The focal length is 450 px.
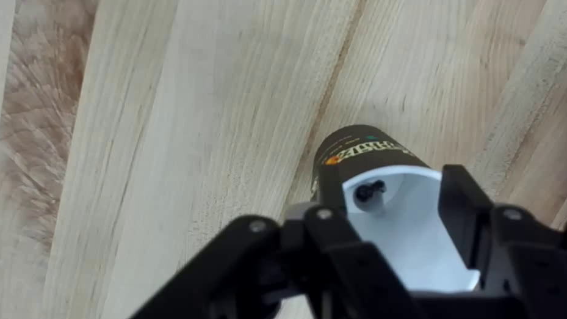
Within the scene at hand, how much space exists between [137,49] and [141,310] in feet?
0.69

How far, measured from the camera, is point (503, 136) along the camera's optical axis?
0.30 metres

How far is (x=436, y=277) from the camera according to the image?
0.744 feet

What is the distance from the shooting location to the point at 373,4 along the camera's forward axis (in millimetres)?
265

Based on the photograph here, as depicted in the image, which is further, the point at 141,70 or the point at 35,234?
the point at 35,234

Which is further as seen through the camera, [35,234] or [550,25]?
[35,234]

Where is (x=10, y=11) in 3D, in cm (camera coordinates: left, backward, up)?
(15.4, -26.2, 8.4)

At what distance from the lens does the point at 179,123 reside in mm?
289

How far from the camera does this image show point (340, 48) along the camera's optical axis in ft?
0.90

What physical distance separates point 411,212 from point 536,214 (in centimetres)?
12.7

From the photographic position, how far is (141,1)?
0.26 meters

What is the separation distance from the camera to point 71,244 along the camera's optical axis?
0.32m

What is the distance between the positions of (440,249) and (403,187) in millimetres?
64

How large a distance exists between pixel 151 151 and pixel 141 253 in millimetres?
79

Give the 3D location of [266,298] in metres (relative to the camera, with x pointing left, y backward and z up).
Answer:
(0.004, -0.119, -0.036)

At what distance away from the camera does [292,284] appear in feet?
0.40

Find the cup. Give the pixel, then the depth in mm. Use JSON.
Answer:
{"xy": [359, 149], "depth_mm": 232}
